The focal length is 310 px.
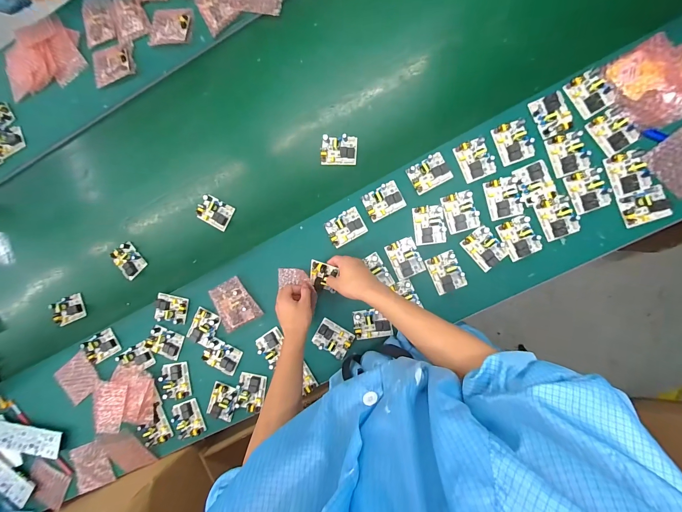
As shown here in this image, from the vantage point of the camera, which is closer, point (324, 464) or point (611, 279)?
point (324, 464)

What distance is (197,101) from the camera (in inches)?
30.57

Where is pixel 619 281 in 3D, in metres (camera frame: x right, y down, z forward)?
(1.181, 0.107, 1.300)

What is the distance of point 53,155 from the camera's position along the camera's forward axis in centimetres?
86.9

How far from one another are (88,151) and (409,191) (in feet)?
2.897

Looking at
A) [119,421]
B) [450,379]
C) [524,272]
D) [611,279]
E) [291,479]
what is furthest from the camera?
[611,279]

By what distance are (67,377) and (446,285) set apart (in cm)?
99.9

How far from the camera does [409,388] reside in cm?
35.6

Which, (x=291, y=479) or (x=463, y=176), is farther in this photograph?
(x=463, y=176)

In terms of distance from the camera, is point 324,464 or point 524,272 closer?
point 324,464

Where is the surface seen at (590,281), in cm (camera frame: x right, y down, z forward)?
(107.0, 10.8, 131.2)

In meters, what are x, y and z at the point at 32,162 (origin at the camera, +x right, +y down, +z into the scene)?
(-0.900, -0.272, 0.895)

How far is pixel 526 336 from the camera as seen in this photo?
53.28 inches

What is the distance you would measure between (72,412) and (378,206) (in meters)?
0.947

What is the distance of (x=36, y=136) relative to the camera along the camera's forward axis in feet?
2.846

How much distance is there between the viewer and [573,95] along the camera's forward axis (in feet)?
2.036

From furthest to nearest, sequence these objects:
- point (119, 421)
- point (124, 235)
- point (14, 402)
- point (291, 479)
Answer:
1. point (124, 235)
2. point (14, 402)
3. point (119, 421)
4. point (291, 479)

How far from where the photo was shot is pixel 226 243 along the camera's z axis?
0.767m

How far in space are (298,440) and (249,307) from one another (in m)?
0.415

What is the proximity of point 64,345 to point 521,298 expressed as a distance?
1648mm

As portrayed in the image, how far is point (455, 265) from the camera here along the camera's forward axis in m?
0.647

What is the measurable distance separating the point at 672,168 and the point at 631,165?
8.1 cm

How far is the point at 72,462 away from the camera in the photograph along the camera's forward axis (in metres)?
0.804
